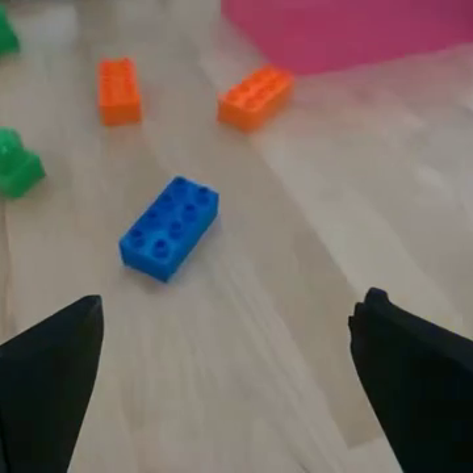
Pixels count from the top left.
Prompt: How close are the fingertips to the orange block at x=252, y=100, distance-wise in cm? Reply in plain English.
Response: Around 24.6 cm, I'd say.

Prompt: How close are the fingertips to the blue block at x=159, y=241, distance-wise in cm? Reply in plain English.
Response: Around 13.0 cm, I'd say.

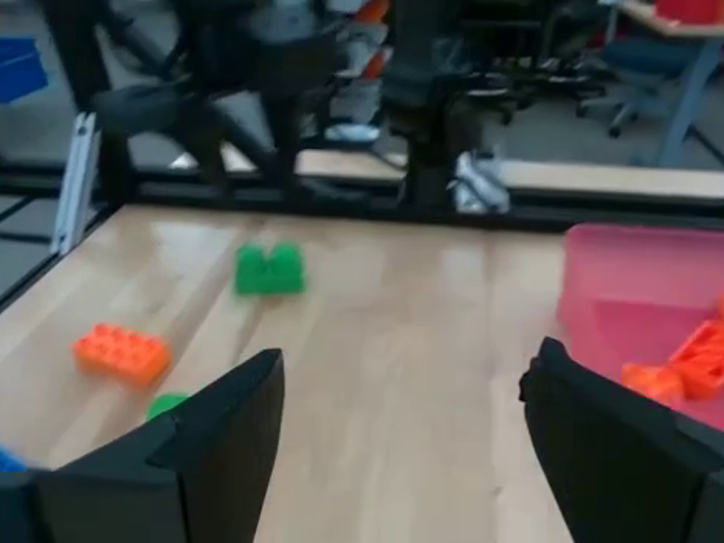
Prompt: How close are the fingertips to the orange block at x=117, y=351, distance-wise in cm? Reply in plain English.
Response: Around 30.6 cm, I'd say.

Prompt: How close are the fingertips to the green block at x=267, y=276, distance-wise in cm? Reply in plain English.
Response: Around 33.0 cm, I'd say.

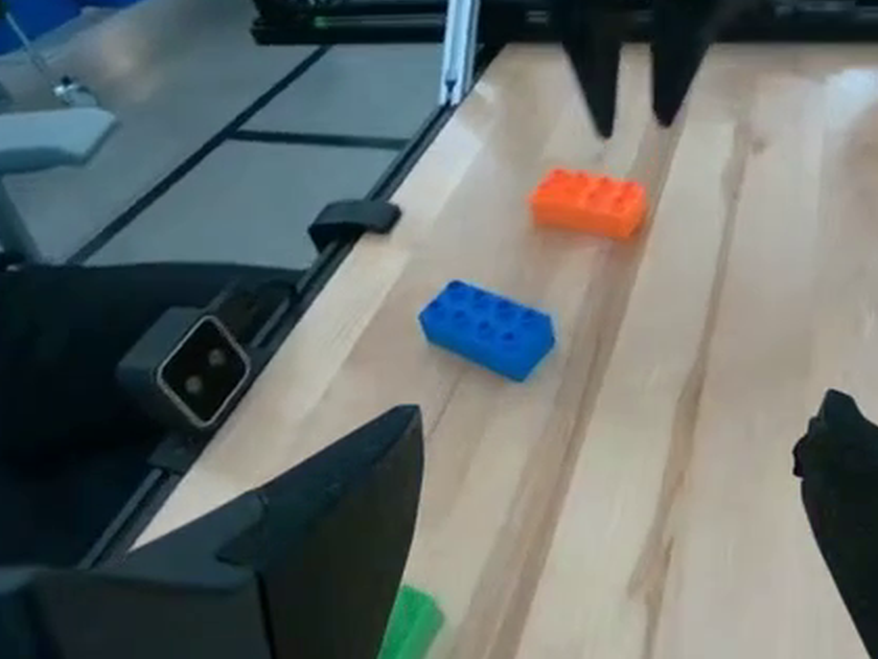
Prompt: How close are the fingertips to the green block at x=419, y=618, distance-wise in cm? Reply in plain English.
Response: Around 16.6 cm, I'd say.

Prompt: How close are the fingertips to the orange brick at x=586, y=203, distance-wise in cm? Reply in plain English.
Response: Around 29.3 cm, I'd say.

